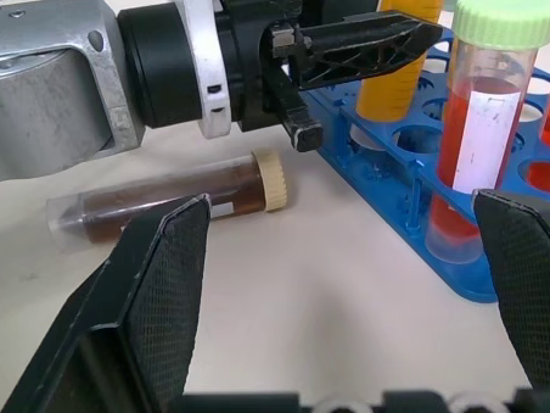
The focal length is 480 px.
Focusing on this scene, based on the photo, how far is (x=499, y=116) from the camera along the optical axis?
0.549 feet

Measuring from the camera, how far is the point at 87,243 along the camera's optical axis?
238 mm

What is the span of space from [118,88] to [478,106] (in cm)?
12.8

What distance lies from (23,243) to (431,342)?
0.20m

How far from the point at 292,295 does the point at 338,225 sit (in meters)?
0.05

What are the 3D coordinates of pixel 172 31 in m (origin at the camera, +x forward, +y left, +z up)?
(0.181, 0.038, 0.066)

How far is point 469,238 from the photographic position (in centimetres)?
20.1

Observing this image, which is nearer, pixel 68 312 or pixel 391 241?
pixel 68 312

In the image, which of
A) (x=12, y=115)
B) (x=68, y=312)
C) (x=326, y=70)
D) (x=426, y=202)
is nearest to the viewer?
(x=68, y=312)

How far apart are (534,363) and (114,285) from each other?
67mm

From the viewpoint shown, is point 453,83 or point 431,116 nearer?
point 453,83

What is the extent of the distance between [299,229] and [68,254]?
11.5 centimetres

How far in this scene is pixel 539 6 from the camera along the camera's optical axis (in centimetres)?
14.9

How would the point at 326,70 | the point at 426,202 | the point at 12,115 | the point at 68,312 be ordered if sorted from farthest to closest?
the point at 426,202, the point at 326,70, the point at 12,115, the point at 68,312

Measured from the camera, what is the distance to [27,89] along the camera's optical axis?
0.514ft

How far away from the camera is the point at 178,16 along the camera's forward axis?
0.18 meters

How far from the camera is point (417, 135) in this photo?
23.8 cm

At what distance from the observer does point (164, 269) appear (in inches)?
3.00

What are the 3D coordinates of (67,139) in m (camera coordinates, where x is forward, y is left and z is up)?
(0.173, 0.073, 0.024)

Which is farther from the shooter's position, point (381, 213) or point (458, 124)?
point (381, 213)

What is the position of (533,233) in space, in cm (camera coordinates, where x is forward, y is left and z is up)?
(7.6, -4.2, -0.4)

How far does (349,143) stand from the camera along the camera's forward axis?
11.02 inches

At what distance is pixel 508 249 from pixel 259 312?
5.24 inches
